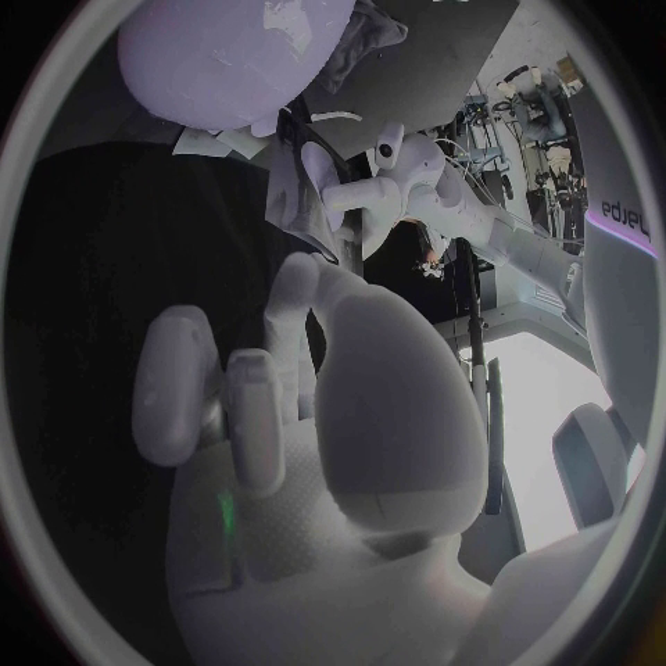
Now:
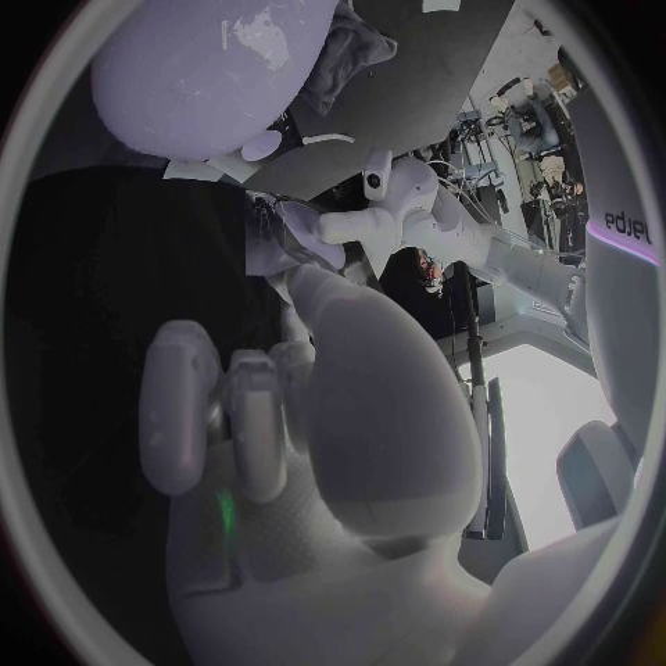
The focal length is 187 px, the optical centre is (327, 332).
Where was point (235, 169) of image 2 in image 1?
[243, 145]
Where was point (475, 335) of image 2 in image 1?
[476, 316]
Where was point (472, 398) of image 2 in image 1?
[472, 378]
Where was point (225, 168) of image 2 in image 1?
[234, 144]
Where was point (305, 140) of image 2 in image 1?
[314, 117]
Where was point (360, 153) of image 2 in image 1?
[365, 133]
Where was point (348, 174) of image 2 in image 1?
[353, 152]
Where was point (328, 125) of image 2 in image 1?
[336, 103]
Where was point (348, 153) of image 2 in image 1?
[355, 131]
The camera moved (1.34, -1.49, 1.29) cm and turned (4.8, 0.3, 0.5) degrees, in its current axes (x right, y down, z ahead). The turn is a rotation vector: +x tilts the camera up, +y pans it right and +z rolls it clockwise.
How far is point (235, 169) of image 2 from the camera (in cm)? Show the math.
In image 1: (243, 145)
Lens distortion: too large to triangulate
Depth by eye ≈ 31.9 cm
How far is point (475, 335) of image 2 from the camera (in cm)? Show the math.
In image 1: (476, 316)
Lens distortion: too large to triangulate
Depth by eye ≈ 56.8 cm
